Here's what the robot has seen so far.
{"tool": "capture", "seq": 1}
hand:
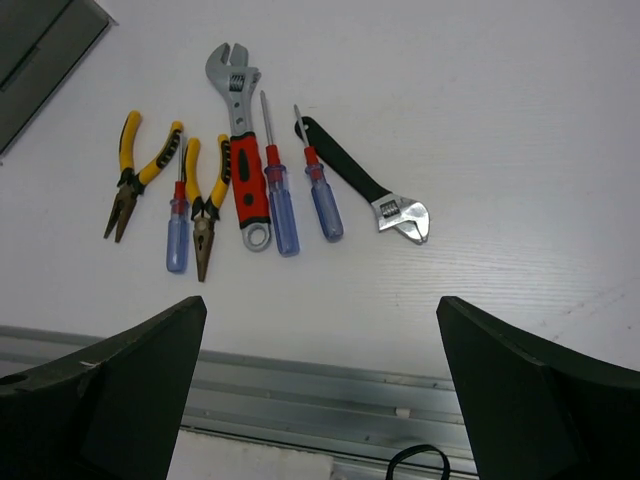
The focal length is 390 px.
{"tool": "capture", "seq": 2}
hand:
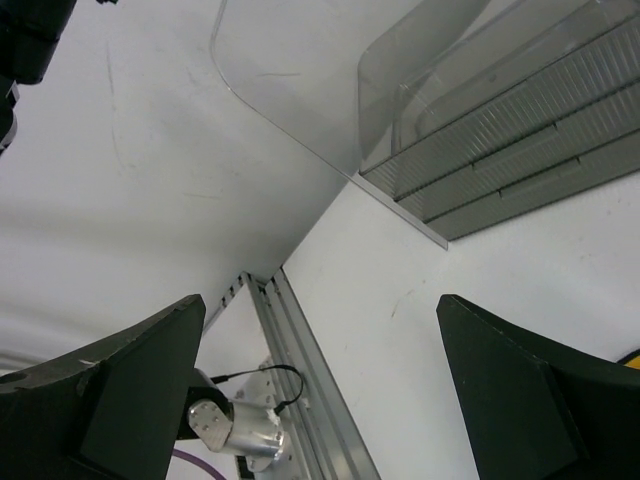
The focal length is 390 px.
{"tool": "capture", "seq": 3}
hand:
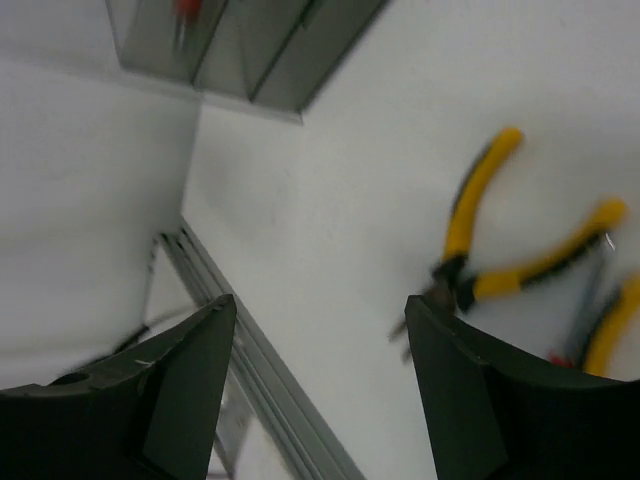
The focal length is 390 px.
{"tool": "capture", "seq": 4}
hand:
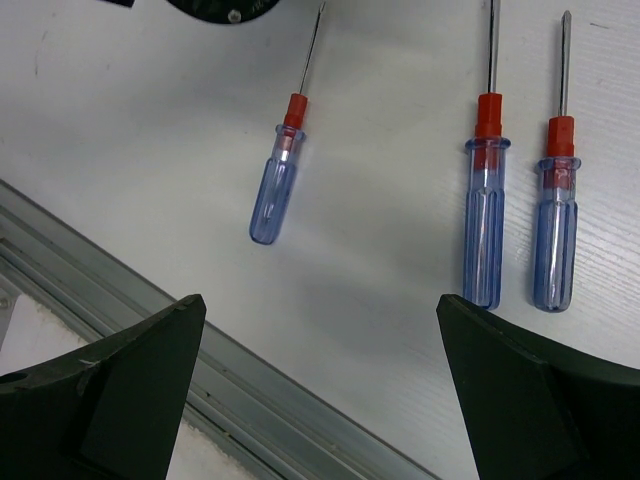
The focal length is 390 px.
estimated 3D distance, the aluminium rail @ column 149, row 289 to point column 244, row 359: 0.105 m
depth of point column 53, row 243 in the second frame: 0.661 m
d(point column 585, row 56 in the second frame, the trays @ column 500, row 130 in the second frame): 0.070 m
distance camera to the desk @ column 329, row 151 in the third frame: 0.345 m
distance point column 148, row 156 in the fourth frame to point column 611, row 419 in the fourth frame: 0.338 m
